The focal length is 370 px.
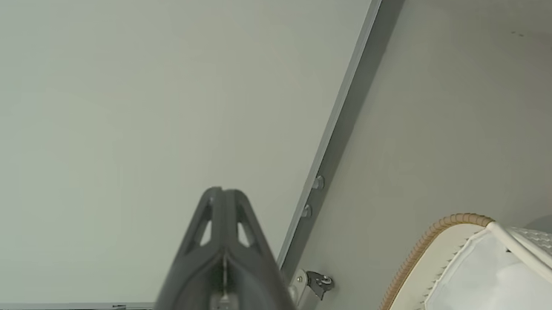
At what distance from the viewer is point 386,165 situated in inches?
29.44

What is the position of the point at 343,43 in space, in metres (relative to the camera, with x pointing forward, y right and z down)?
(0.717, 0.122, -0.207)

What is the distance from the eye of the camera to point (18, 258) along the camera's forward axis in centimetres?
71.4

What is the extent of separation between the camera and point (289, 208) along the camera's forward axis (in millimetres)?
887

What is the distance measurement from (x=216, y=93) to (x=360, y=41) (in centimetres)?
28.4

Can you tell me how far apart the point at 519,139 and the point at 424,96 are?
0.619 feet

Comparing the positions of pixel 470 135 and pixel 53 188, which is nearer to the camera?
pixel 470 135

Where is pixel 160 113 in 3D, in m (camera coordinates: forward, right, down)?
(0.676, -0.219, -0.081)

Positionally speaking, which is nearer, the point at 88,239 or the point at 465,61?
the point at 465,61

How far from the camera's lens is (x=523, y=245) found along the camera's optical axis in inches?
13.25

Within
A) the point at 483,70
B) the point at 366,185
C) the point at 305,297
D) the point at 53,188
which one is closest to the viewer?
the point at 483,70

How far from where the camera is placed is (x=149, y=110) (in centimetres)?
66.8

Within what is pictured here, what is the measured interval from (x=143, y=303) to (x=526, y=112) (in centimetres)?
87.8

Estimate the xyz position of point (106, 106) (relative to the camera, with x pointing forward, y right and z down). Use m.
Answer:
(0.636, -0.310, -0.091)

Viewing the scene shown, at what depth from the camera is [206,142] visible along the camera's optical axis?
737 millimetres

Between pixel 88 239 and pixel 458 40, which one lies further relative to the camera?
pixel 88 239

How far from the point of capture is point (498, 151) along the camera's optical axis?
543 millimetres

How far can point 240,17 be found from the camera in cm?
63.8

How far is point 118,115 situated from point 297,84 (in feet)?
1.143

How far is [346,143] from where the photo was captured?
87.6cm

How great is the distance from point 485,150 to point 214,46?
1.468 ft

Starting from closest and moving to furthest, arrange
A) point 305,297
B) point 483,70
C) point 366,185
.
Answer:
point 483,70 < point 366,185 < point 305,297
